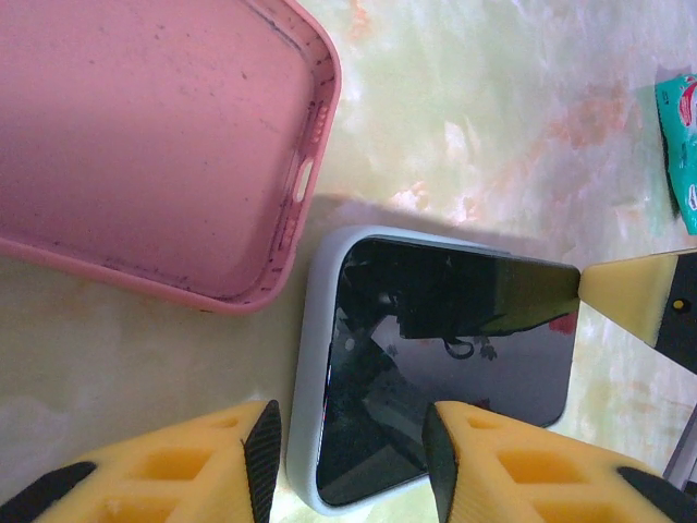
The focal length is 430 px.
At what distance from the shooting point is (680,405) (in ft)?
1.304

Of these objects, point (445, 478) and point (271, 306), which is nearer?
point (445, 478)

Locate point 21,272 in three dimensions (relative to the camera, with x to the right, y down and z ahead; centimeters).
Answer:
(-5.6, 0.2, 7.3)

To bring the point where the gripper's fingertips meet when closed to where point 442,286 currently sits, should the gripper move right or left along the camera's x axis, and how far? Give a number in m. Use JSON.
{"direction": "right", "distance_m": 0.028}

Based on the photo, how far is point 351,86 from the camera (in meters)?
0.126

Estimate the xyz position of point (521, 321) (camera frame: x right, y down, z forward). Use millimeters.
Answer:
(66, 23, 164)

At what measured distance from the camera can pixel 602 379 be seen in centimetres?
26.2

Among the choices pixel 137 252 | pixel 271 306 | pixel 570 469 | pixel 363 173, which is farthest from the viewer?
pixel 363 173

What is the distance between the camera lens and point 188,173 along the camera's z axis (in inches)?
3.58

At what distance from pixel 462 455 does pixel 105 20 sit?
0.330ft

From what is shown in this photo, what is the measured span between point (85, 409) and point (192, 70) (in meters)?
0.072

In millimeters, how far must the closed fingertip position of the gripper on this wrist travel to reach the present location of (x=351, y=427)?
19

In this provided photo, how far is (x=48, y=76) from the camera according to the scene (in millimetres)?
75

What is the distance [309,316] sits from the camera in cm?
10.6

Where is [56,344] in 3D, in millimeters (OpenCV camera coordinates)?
(-53, 15, 76)

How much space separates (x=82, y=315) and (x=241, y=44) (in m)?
0.069

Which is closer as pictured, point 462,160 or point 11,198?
point 11,198

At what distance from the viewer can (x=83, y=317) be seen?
0.079 meters

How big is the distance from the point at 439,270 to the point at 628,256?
0.793 ft

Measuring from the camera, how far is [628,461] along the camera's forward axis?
0.063m

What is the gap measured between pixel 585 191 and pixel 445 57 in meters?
0.139

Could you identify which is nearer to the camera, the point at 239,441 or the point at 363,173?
the point at 239,441

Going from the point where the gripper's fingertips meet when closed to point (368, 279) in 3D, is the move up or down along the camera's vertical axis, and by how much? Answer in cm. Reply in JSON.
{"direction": "up", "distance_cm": 2.5}

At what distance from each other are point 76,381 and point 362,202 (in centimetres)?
8.3

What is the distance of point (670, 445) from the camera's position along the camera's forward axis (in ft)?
1.217

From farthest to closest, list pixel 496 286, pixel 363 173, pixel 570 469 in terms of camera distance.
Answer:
pixel 496 286 > pixel 363 173 > pixel 570 469

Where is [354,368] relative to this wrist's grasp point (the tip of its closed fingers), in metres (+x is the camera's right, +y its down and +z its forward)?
(0.000, -0.002, 0.014)
